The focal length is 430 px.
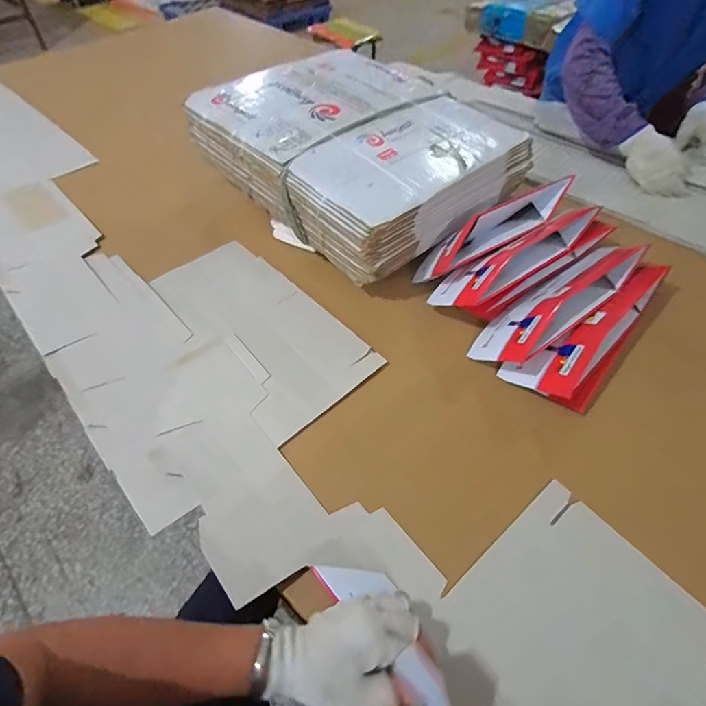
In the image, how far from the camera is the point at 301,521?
49.5cm

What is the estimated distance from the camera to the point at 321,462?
540mm

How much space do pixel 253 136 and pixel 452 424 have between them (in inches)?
22.51

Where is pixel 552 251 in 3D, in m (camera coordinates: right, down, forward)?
(0.326, -0.166, 0.696)

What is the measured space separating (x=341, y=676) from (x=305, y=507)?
0.18m

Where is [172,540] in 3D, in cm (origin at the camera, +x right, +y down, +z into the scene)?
(-49.7, 51.6, 117.0)

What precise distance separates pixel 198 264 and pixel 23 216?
435 mm

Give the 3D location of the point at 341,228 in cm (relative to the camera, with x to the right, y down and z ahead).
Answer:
(-1.8, -18.8, 64.3)

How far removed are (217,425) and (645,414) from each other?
26.02 inches

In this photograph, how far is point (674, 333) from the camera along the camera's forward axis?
724 mm

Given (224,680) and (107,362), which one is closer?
(224,680)

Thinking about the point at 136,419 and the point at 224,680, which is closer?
the point at 224,680

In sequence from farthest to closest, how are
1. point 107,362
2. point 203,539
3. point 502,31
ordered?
point 502,31
point 107,362
point 203,539

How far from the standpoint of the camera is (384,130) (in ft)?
2.47

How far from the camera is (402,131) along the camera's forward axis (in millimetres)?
761

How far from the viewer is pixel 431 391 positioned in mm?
602

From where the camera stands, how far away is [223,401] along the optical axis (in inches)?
23.18

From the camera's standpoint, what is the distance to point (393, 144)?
2.398ft

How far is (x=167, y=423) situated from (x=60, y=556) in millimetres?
923

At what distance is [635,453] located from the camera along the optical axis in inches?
26.22

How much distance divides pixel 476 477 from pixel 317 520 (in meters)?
0.20

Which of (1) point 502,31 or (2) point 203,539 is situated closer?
(2) point 203,539

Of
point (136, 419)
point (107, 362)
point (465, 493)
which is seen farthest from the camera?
point (107, 362)
